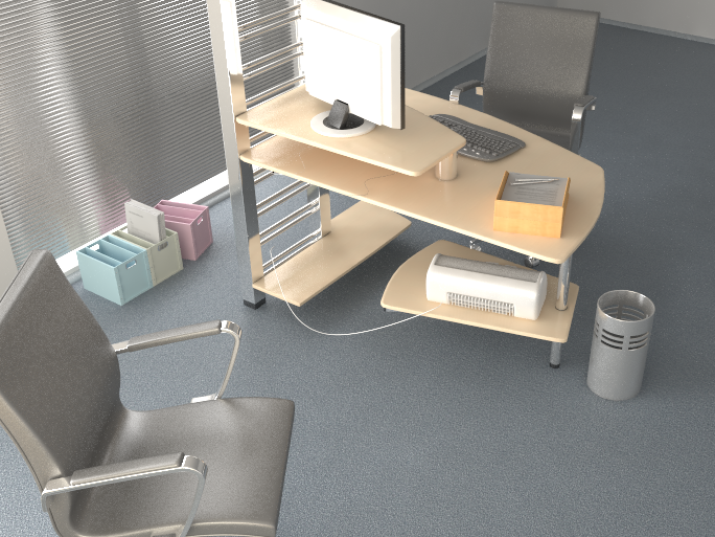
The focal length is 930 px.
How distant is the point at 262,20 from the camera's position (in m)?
3.59

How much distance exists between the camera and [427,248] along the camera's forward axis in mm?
3904

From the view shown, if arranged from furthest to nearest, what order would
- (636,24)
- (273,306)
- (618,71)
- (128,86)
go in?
(636,24) → (618,71) → (128,86) → (273,306)

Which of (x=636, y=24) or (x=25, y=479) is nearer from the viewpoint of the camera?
(x=25, y=479)

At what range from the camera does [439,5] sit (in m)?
6.10

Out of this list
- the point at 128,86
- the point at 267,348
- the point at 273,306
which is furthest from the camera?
the point at 128,86

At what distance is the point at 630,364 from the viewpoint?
3.36m

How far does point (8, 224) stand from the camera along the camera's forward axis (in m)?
4.03

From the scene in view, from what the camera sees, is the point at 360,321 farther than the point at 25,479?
Yes

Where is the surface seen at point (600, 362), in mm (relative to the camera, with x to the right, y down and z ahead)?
(909, 351, 3411)

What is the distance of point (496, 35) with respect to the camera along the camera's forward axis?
14.0ft

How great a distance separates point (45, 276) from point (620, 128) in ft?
13.4

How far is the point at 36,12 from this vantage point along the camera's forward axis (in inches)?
151

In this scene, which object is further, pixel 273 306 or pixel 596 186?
pixel 273 306

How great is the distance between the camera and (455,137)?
338 cm

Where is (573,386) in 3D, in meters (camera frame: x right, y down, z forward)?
(0.84, 0.46, 3.53)

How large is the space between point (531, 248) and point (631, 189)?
2.13 m

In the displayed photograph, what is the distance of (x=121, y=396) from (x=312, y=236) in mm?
1164

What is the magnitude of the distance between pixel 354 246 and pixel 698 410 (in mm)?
1655

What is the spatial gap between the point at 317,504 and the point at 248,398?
0.58 metres

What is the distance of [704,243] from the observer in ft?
14.5

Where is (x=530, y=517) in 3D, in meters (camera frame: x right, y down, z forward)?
(0.57, 0.81, 2.98)

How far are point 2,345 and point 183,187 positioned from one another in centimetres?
271
